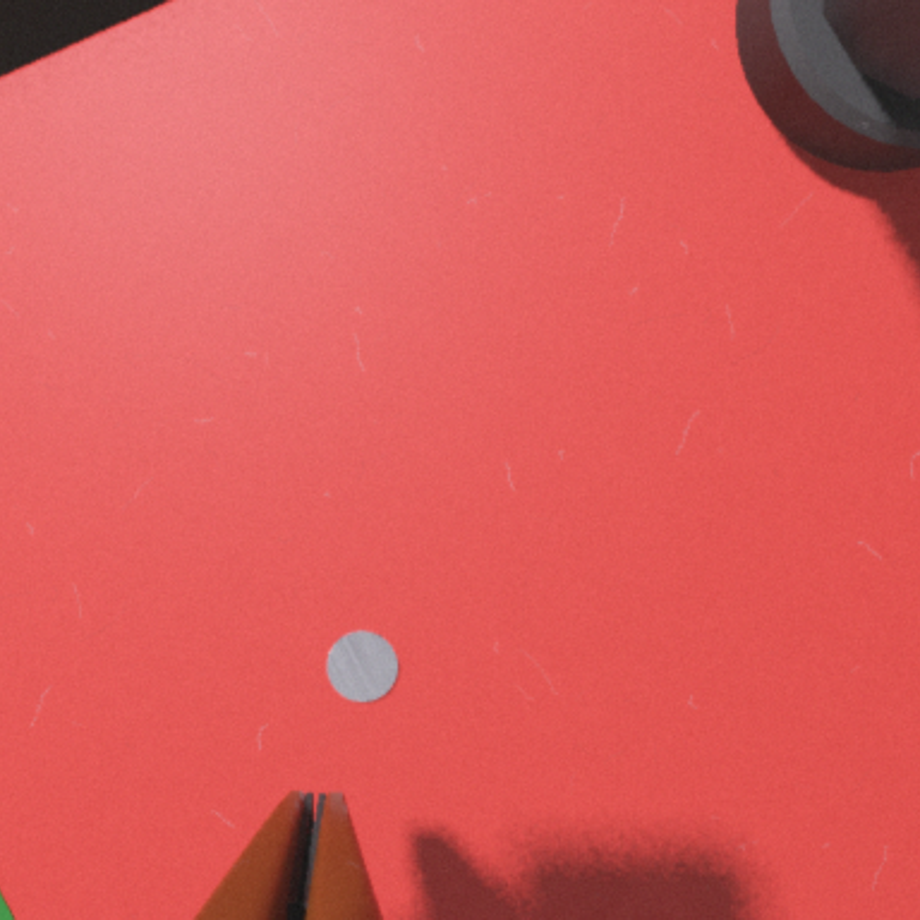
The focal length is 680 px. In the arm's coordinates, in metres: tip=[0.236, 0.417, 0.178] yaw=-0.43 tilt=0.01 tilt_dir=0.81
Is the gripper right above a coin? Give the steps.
Coin: at (362, 667)
Where the gripper would land: (336, 666)
Offset right in the image ≈ 0.009 m
Offset up in the image ≈ 0.000 m
Image right, in the arm's axes = (cos(yaw), sin(yaw)) = (cos(-0.43), sin(-0.43)) = (0.909, -0.417)
Image up, in the arm's axes = (-sin(yaw), cos(yaw)) = (0.417, 0.909)
Move = offset right × image right + offset up × image up = 0.009 × (0.909, -0.417) + 0.000 × (0.417, 0.909) = (0.008, -0.004) m
Target = tip + move = (0.236, 0.417) + (0.008, -0.004) = (0.244, 0.413) m
Distance to move = √(0.008² + (-0.004)²) = 0.009 m
Lined up (within 0.02 m)? 0.009 < 0.02, so yes
